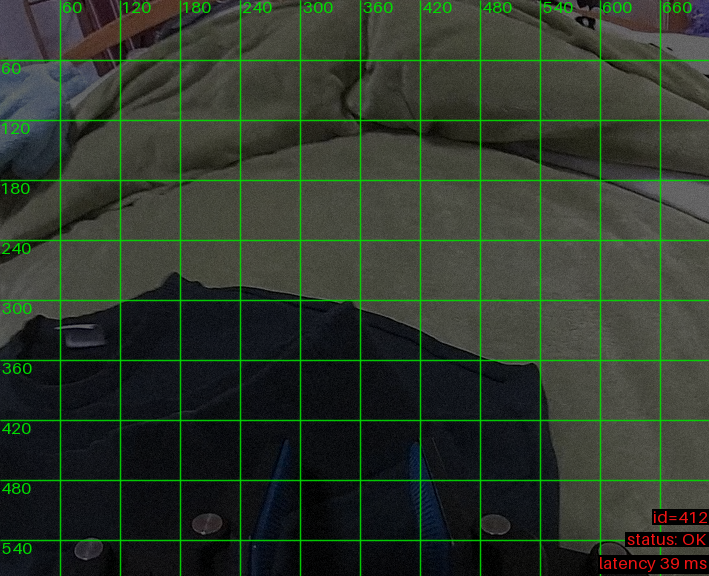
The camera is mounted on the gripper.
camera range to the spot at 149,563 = 5.9 centimeters
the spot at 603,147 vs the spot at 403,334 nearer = the spot at 403,334
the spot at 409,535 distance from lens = 11.9 centimeters
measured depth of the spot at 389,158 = 34.7 centimeters
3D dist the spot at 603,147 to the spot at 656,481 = 25.6 centimeters
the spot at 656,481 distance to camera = 12.2 centimeters
